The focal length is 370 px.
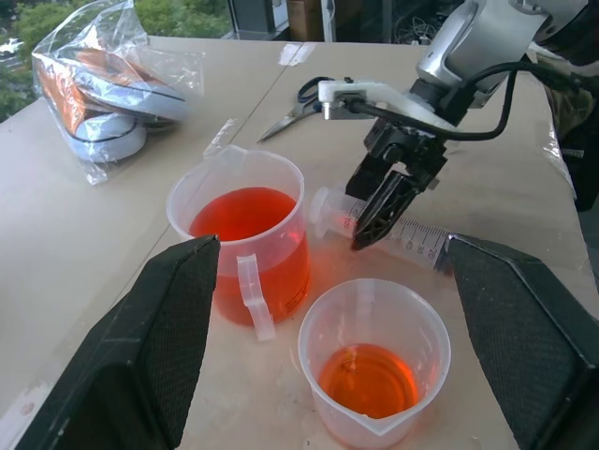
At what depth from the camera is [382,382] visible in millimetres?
240

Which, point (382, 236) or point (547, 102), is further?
point (547, 102)

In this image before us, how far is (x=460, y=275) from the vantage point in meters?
0.094

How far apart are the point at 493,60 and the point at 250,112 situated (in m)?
0.320

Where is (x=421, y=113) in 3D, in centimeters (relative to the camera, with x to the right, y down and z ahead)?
(8.7, -8.1, 26.3)

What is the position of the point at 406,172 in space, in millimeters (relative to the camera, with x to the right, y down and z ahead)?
(82, -42, 281)

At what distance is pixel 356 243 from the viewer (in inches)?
12.61

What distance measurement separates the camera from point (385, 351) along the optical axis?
0.821ft

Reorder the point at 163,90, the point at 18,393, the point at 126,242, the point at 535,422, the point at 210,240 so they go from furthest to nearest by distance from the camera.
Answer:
the point at 163,90
the point at 126,242
the point at 18,393
the point at 210,240
the point at 535,422

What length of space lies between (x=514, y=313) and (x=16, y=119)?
677mm

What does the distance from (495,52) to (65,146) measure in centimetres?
50.0

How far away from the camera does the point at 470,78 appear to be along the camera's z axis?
26.1 centimetres

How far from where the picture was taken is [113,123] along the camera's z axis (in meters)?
0.439

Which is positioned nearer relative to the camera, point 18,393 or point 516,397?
point 516,397

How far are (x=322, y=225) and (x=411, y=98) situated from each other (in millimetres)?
132

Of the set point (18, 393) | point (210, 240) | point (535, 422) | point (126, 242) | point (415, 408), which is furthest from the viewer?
point (126, 242)

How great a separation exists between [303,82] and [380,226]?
327 millimetres

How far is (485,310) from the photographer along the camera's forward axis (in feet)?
0.269

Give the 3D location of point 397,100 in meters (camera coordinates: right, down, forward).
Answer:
(0.069, -0.089, 0.261)

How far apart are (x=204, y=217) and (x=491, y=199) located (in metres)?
0.270

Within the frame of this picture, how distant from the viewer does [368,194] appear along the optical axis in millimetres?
324

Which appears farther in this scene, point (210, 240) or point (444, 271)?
point (444, 271)

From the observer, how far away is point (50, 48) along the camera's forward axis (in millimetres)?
513
